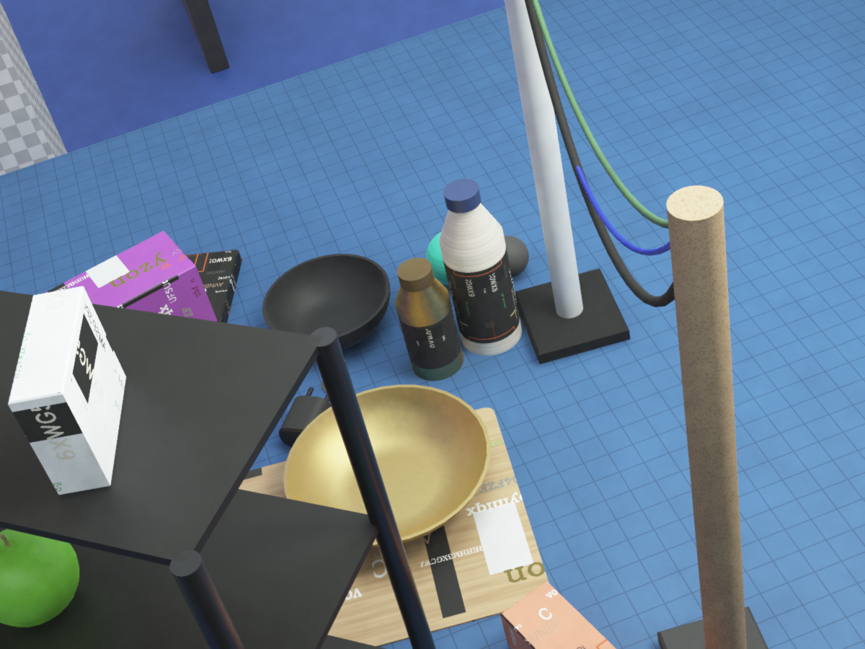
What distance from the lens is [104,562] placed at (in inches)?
35.85

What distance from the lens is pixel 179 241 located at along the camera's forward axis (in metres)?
1.449

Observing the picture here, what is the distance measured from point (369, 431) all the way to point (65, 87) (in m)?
2.339

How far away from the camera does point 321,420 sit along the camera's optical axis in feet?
3.808

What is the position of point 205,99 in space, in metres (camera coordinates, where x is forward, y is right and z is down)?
(3.103, -0.515, -0.508)

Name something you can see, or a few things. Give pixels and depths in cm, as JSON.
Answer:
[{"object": "bowl", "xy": [329, 297], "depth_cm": 132.5}]

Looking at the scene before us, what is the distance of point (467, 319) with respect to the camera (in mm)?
1212

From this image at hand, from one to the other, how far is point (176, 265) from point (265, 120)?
0.544 meters

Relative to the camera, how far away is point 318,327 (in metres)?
1.301

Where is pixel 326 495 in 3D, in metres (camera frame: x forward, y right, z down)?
(1.132, -0.088, 0.141)

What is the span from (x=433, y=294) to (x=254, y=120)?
0.521 m

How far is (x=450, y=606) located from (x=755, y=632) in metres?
0.226

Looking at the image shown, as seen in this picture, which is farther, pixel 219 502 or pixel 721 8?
pixel 721 8

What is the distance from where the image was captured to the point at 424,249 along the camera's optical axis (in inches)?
53.68

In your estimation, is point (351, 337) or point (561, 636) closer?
point (561, 636)

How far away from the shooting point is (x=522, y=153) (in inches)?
57.14

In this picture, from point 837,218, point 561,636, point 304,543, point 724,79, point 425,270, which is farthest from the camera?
point 724,79

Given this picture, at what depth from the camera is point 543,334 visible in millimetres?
1220
